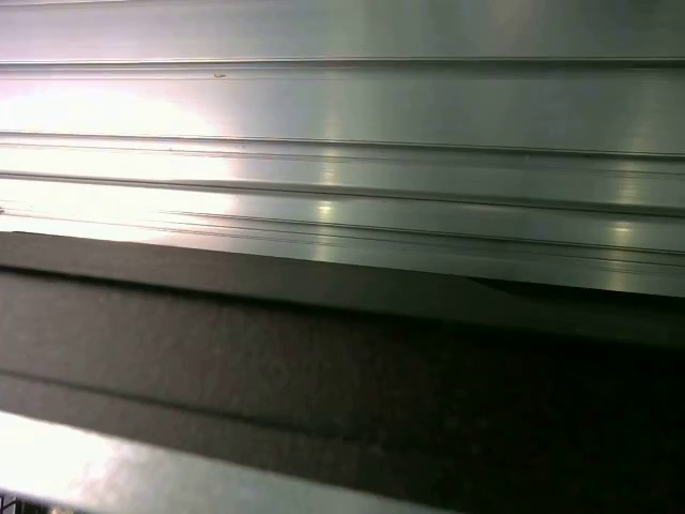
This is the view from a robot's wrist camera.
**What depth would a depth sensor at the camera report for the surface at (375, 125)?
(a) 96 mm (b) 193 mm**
(b)

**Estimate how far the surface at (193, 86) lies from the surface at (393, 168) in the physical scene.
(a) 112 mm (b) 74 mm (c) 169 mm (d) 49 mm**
(a)

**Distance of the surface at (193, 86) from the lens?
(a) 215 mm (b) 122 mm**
(a)

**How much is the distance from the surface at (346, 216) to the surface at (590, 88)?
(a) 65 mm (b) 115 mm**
(b)

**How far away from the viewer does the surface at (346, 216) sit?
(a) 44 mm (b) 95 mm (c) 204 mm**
(c)

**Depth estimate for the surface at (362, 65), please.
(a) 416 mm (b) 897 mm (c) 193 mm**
(c)

